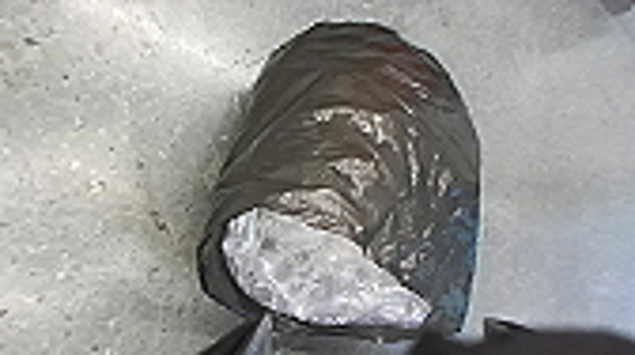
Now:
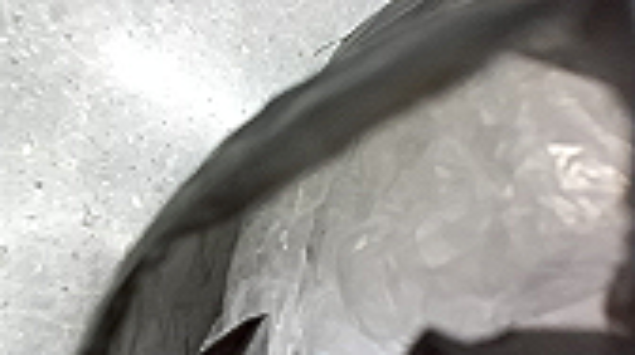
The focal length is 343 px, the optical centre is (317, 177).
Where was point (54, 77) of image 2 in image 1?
[109, 97]
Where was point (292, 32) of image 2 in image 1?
[243, 42]
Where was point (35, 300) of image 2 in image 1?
[126, 213]
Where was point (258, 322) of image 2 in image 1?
on the gripper
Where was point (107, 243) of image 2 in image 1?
[154, 184]
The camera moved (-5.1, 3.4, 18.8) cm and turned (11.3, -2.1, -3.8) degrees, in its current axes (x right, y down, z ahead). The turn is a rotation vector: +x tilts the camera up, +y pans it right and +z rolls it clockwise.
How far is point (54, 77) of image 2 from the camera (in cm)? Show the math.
Match in image 1: (109, 97)
Lens distortion: small
Corrected for the turn = (109, 97) rotated by (-11.3, 2.1, 3.8) degrees = (135, 154)
Parallax in x = 135 − 54 = 81 px
Pixels from centre = 135 − 317 = -182 px
Depth = (focal length × move right − pixels from centre × move ahead) / parallax = (343 × (-5.1) − (-182) × 18.8) / 81 = (-1749.3 − (-3421.6)) / 81 = 1672.3 / 81 = 20.6 cm
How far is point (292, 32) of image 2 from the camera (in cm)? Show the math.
Match in image 1: (243, 42)
Lens distortion: small
Corrected for the turn = (243, 42) rotated by (-11.3, 2.1, 3.8) degrees = (266, 112)
Parallax in y = 112 − 32 = 80 px
Pixels from centre = 112 − 177 = -65 px
Depth = (focal length × move down − pixels from centre × move ahead) / parallax = (343 × 3.4 − (-65) × 18.8) / 80 = (1166.2 − (-1222)) / 80 = 2388.2 / 80 = 29.9 cm
